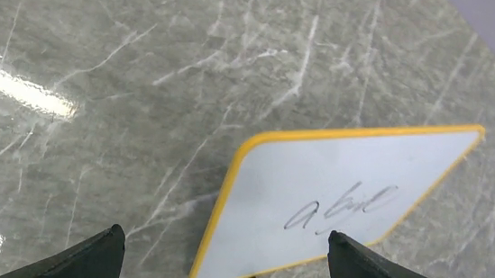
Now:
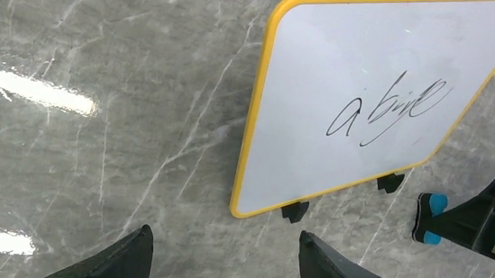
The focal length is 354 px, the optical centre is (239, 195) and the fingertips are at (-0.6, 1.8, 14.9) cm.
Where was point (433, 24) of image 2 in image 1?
[385, 150]
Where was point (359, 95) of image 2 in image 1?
[316, 200]
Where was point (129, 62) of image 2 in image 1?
[107, 138]
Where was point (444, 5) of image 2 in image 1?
[395, 138]
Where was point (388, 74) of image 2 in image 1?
[343, 184]
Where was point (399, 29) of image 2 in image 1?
[356, 153]
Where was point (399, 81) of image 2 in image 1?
[354, 189]
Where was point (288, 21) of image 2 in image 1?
[255, 152]
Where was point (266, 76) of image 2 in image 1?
[232, 184]
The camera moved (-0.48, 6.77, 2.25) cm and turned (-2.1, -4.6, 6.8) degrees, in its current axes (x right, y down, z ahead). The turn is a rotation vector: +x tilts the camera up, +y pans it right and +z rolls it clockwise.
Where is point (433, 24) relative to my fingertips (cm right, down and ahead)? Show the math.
Same point in image 1: (385, 150)
Lens distortion: small
With the camera's turn undone = (385, 150) rotated by (2.1, 4.6, -6.8) degrees = (413, 115)
Disparity in y = 115 − 24 = 91 px
Pixels from centre = 115 − 195 = -80 px
Depth = (focal length × move down − pixels from centre × move ahead) / disparity = (354 × 6.77 − (-80) × 2.25) / 91 = (2396.58 − (-180)) / 91 = 2576.58 / 91 = 28.3 cm
Right of the camera ≈ 15.7 cm
Down from the camera ≈ -14.0 cm
Offset = (right, down, depth) − fingertips = (15.7, -14.0, 28.3) − (-0.6, 1.8, 14.9) = (16.3, -15.8, 13.4) cm
Would the fingertips close on that exact spot? no
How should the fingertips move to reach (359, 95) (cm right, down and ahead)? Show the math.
Same point in image 1: (316, 200)
Lens distortion: small
With the camera's turn undone = (316, 200) rotated by (2.1, 4.6, -6.8) degrees = (346, 176)
Disparity in y = 176 − 95 = 81 px
Pixels from centre = 176 − 195 = -19 px
Depth = (focal length × move down − pixels from centre × move ahead) / disparity = (354 × 6.77 − (-19) × 2.25) / 81 = (2396.58 − (-42.75)) / 81 = 2439.33 / 81 = 30.1 cm
Right of the camera = (x − centre x) × depth / focal length = (359 − 239) × 30.1 / 354 = 10.2 cm
Down from the camera = (y − centre y) × depth / focal length = (95 − 195) × 30.1 / 354 = -8.5 cm
Offset = (right, down, depth) − fingertips = (10.2, -8.5, 30.1) − (-0.6, 1.8, 14.9) = (10.8, -10.3, 15.2) cm
Would the fingertips close on that exact spot? no
